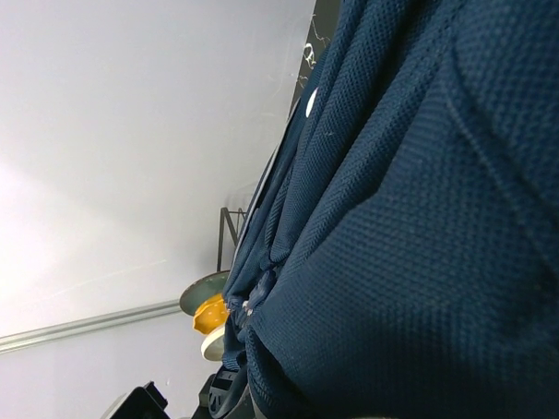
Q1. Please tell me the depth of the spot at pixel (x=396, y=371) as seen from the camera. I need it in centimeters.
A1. 8.1 centimetres

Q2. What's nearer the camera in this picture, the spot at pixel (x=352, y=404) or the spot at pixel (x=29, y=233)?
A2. The spot at pixel (x=352, y=404)

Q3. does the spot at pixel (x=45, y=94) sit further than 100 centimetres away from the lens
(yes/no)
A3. No

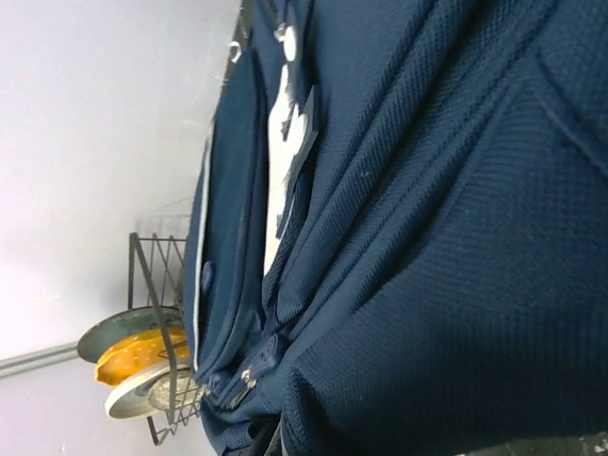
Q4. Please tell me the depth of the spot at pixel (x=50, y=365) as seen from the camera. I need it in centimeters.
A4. 85.8 centimetres

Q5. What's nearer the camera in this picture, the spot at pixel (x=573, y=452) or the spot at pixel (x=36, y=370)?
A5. The spot at pixel (x=573, y=452)

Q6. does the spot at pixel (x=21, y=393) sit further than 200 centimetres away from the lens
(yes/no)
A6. No

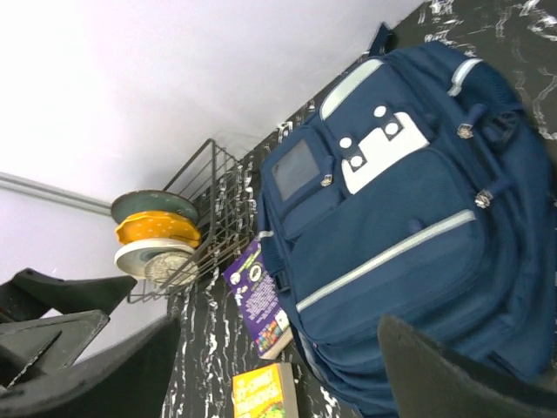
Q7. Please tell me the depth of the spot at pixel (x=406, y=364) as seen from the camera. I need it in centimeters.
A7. 9.8 centimetres

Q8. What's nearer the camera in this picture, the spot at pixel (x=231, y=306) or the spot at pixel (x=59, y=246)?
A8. The spot at pixel (x=231, y=306)

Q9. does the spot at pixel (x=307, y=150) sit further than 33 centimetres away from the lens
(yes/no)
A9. Yes

